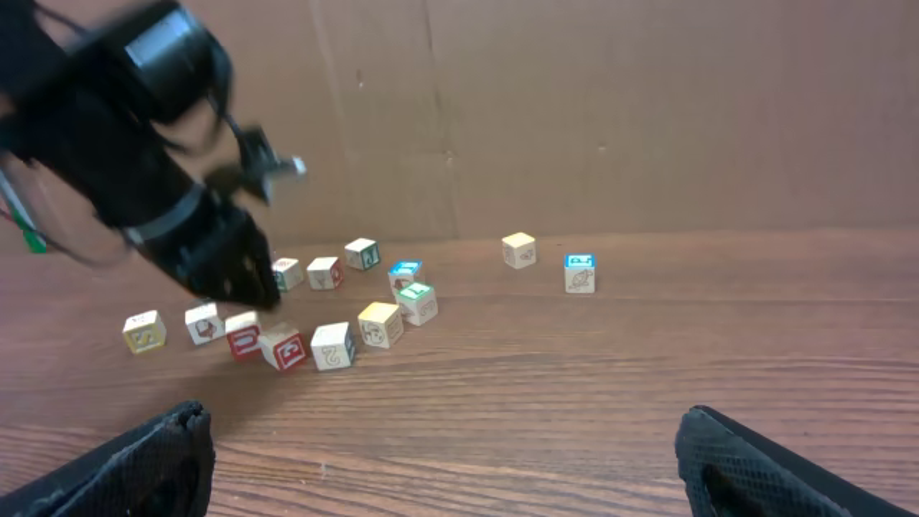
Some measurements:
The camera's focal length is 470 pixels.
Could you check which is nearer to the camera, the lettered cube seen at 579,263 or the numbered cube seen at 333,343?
numbered cube

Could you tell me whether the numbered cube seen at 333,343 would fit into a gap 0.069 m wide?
yes

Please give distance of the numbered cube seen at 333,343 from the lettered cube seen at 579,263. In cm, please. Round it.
25

